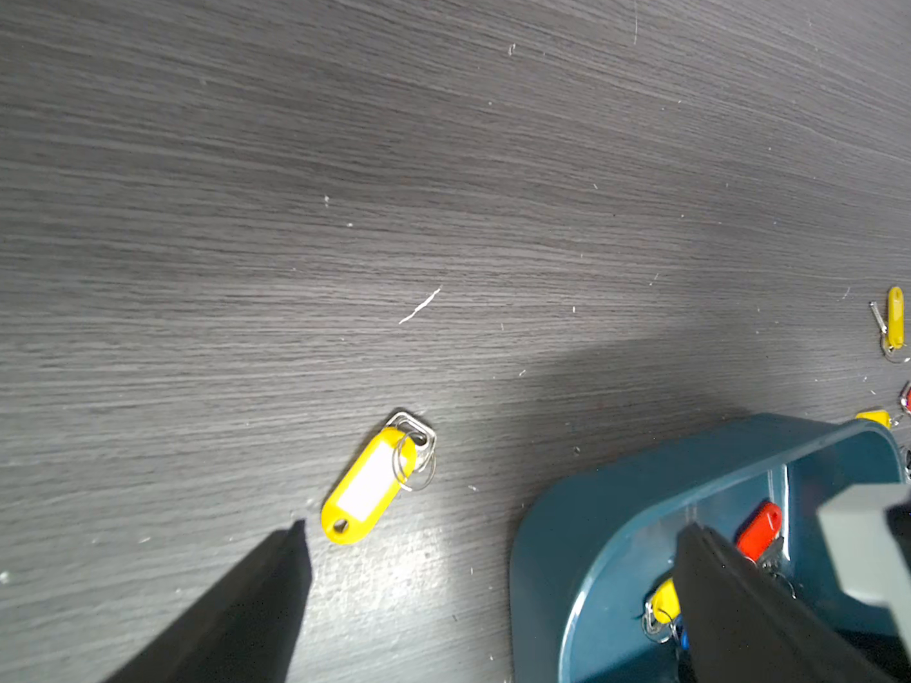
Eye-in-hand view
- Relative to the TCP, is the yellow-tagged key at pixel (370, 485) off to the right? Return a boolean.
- false
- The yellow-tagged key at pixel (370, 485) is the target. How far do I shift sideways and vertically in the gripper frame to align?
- left: 4.7 cm; down: 5.5 cm
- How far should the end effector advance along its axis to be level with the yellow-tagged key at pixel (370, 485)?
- 7.0 cm
